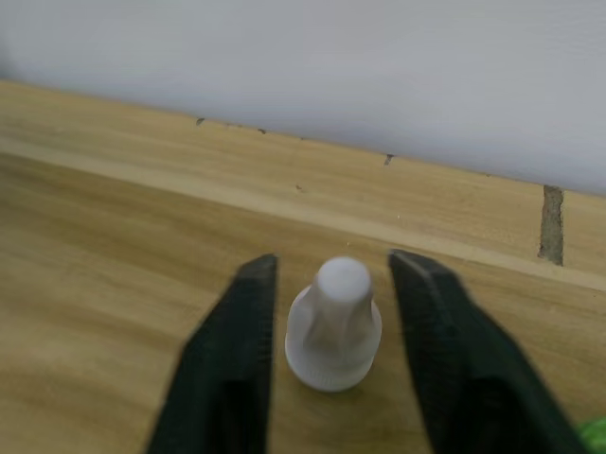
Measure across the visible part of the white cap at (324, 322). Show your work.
True size ≈ 2.5 cm
Edges: (288, 318), (381, 330)
Size in pixels = √((381 − 288)² + (330 − 318)²) = 94 px
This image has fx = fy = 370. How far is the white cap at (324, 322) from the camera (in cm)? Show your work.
Depth = focal length × true size ÷ size in pixels = 370 × 2.5 ÷ 94 = 9.8 cm
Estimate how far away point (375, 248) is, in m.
0.147
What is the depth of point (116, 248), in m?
0.140
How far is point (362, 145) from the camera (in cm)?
21.9
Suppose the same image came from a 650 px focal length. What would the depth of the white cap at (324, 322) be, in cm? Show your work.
Depth = focal length × true size ÷ size in pixels = 650 × 2.5 ÷ 94 = 17.3 cm
